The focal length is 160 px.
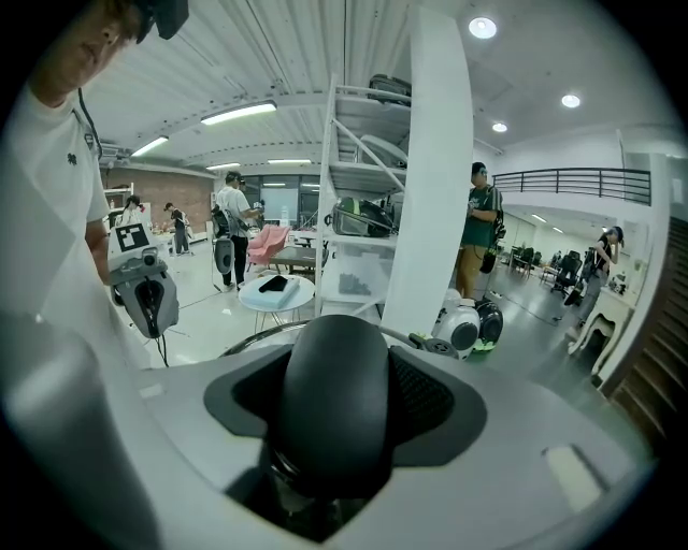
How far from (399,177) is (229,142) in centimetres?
486.9

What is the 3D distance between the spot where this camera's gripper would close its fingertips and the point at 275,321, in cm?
186.6

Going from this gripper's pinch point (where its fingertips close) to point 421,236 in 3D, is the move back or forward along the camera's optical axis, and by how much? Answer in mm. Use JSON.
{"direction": "forward", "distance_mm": 588}

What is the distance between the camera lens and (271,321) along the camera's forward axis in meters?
1.727

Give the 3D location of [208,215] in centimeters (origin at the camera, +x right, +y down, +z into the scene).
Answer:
(-552.1, -226.4, 529.1)

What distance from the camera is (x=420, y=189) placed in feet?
2.090

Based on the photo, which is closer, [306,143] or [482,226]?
[482,226]

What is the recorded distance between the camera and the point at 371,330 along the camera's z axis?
0.364 ft

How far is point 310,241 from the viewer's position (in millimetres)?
2933

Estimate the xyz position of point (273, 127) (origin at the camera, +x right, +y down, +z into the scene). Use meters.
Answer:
(-1.481, -3.036, 2.603)

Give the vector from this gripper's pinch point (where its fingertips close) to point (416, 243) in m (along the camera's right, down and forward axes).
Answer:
(0.342, -0.181, 0.599)

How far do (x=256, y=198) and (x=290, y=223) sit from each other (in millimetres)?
1650

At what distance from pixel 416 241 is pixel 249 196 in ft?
21.170

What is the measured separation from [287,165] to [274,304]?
216.88 inches

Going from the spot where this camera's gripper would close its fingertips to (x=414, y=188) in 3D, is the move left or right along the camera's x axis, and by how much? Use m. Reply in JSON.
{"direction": "right", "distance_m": 0.342}

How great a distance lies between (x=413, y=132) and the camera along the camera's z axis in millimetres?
658

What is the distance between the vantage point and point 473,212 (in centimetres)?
120.5

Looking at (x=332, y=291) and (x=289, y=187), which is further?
(x=289, y=187)

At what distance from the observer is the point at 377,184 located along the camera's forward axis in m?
1.256

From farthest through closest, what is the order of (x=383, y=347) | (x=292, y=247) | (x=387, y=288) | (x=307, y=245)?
1. (x=307, y=245)
2. (x=292, y=247)
3. (x=387, y=288)
4. (x=383, y=347)

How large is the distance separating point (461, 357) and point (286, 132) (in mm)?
4690

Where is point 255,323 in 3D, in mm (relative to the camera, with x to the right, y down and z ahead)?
(-995, 597, 1651)

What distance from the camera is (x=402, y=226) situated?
32.82 inches

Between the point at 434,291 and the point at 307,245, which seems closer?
the point at 434,291

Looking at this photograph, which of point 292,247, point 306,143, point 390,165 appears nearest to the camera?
point 390,165

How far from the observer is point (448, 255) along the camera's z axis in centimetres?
70.6

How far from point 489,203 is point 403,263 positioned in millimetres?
1239
